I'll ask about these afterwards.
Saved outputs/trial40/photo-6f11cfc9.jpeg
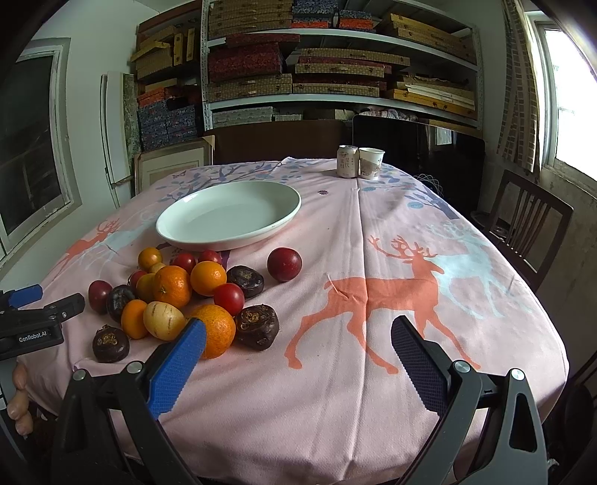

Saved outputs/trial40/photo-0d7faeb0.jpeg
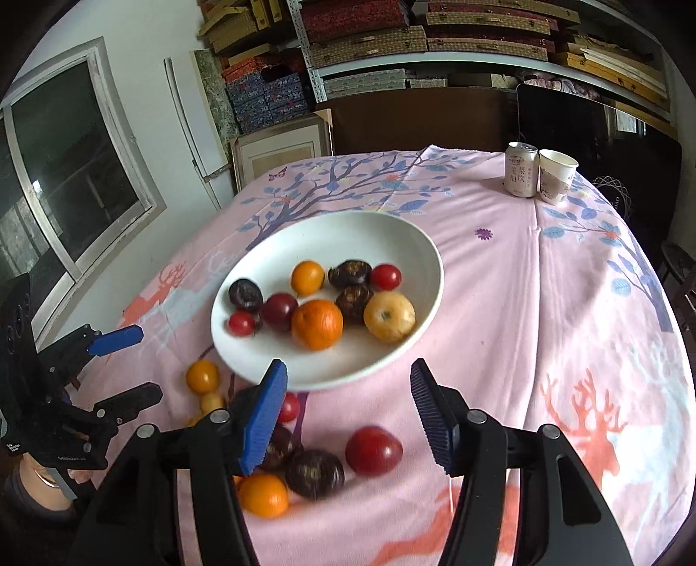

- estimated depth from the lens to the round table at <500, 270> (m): 0.274
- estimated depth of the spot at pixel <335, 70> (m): 0.920
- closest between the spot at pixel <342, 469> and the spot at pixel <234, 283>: spot at pixel <342, 469>
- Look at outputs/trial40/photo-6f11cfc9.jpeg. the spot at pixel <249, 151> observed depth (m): 1.305
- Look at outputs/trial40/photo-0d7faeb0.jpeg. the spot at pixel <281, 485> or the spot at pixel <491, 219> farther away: spot at pixel <491, 219>
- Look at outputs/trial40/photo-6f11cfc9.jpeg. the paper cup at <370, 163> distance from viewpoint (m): 0.575
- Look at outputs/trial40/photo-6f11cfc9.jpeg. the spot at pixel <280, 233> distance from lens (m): 0.354
